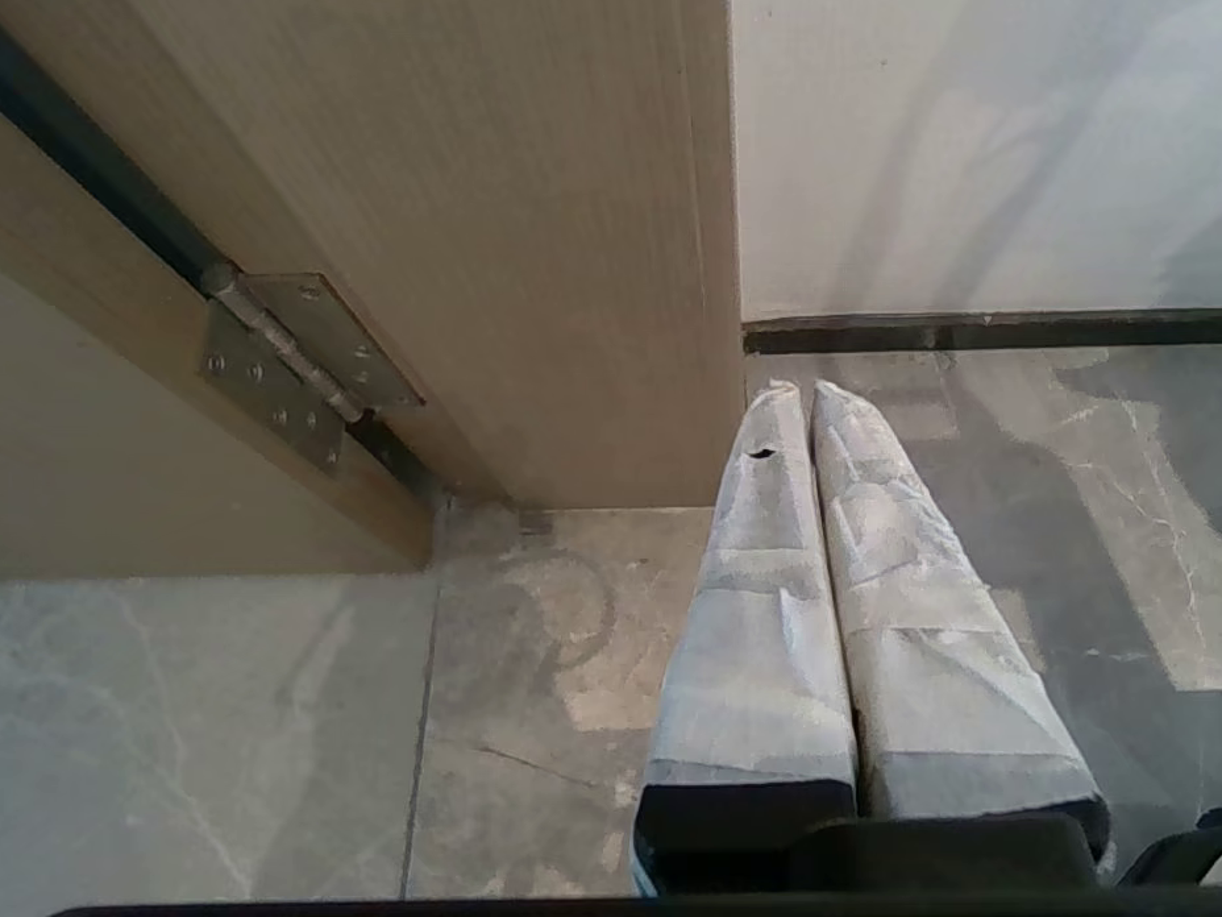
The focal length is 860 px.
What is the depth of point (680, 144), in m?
0.33
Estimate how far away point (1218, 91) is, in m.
0.52
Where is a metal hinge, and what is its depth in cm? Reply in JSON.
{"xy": [299, 365], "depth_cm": 50.5}
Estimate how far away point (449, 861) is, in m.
0.63
